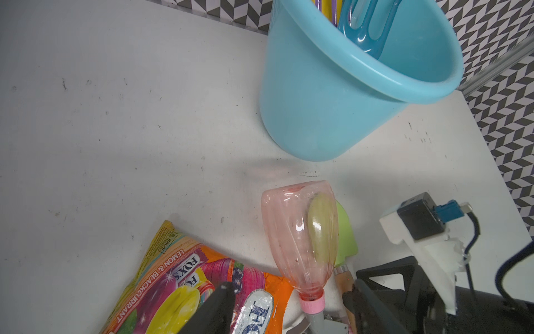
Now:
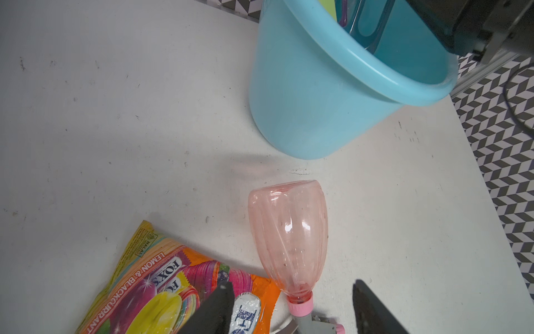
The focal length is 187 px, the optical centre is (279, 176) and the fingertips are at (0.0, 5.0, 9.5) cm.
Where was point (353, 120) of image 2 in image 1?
[359, 121]
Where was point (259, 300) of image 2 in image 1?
[271, 297]
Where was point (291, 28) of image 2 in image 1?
[297, 38]
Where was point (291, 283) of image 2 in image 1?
[303, 280]
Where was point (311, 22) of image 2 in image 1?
[315, 31]
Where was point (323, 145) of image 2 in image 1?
[331, 146]
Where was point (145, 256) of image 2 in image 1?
[166, 252]
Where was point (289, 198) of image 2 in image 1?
[300, 198]
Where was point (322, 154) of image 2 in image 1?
[331, 156]
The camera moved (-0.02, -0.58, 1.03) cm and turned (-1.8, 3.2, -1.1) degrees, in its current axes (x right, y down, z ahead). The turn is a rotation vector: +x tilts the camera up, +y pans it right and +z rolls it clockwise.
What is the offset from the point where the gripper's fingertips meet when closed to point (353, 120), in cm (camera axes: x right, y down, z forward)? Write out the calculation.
In image 1: (359, 121)
Lens distortion: small
Corrected for the turn = (359, 121) rotated by (1.8, -3.2, 1.1) degrees = (349, 117)
Disparity in x = 349 - 353 = -4 px, too small to triangulate
Estimated depth ~ 18.5 cm
Right of the camera ~ 7.2 cm
Down from the camera ~ -5.2 cm
Offset = (right, down, depth) - fingertips = (7.2, -5.2, 18.5) - (0.0, 5.0, 9.5) = (7.2, -10.2, 9.0) cm
Between the fingers? no
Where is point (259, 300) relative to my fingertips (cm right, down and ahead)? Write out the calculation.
In image 1: (271, 297)
Lens distortion: small
Corrected for the turn = (271, 297) rotated by (1.8, -3.2, 1.1) degrees = (259, 289)
Disparity in y = 289 - 300 = -11 px
Pixels from centre = 289 - 176 = 113 px
Depth = (focal length * move down - pixels from centre * move ahead) / disparity = (187 * (-0.58) - 113 * 1.03) / (-11) = (-108.46 - 116.39) / (-11) = -224.85 / (-11) = 20.4 cm
Right of the camera ~ -2.3 cm
Down from the camera ~ 12.6 cm
Offset = (right, down, depth) - fingertips = (-2.3, 12.6, 20.4) - (0.0, 5.0, 9.5) = (-2.3, 7.6, 10.9) cm
Between the fingers? no
